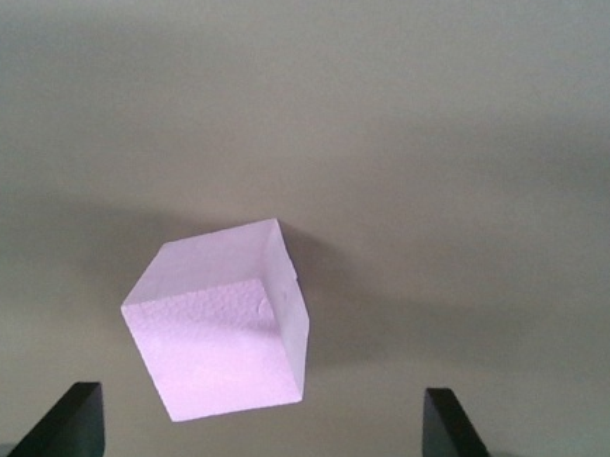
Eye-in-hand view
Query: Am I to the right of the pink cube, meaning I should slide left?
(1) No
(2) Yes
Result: (2) Yes
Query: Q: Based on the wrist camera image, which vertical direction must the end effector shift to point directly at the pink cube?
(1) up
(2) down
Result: (1) up
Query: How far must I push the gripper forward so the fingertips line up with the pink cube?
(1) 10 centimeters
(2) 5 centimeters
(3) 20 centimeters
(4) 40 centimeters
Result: (2) 5 centimeters
